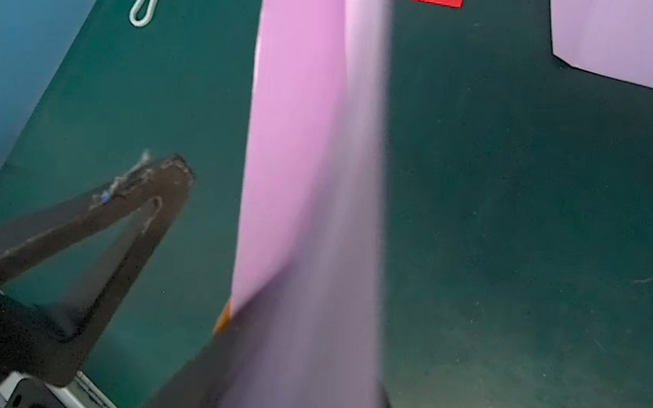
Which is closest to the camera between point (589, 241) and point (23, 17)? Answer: point (589, 241)
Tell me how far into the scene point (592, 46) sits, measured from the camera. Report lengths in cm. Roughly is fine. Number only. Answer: 36
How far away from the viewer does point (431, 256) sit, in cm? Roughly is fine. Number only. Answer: 38
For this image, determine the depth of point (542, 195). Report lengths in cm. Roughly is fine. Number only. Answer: 36
